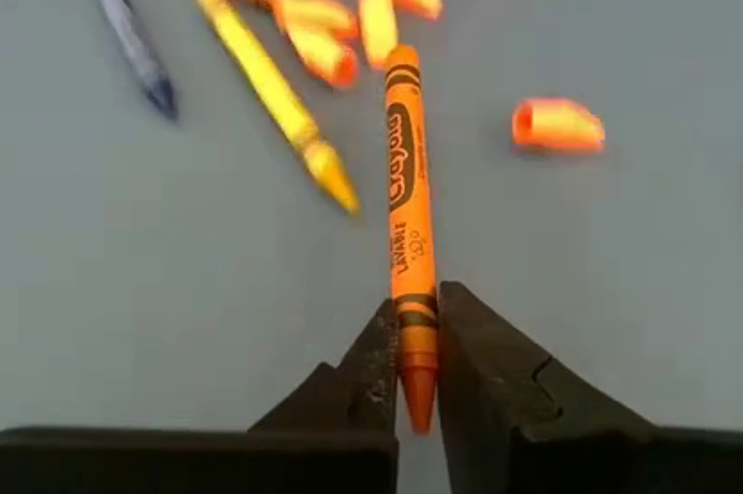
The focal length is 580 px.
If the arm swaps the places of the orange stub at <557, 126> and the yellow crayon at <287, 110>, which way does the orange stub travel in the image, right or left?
Left

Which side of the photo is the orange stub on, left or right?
Right

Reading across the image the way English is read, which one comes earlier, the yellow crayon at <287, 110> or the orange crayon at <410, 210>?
The yellow crayon

